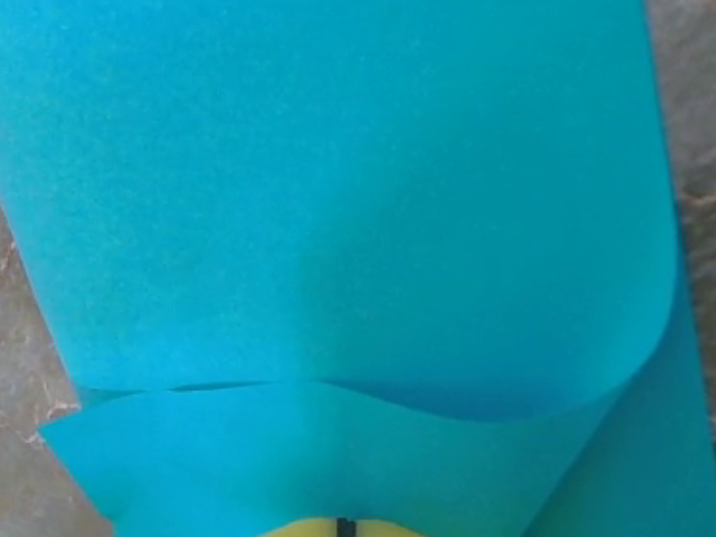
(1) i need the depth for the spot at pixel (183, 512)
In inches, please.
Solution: ~4.3 in
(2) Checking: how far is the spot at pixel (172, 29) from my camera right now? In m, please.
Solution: ~0.081 m
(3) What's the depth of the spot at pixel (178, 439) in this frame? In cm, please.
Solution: ~10.4 cm
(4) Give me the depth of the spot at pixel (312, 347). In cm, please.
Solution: ~8.6 cm
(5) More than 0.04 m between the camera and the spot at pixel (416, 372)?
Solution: Yes
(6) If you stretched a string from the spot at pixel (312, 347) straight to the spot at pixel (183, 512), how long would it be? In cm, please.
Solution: ~4.2 cm
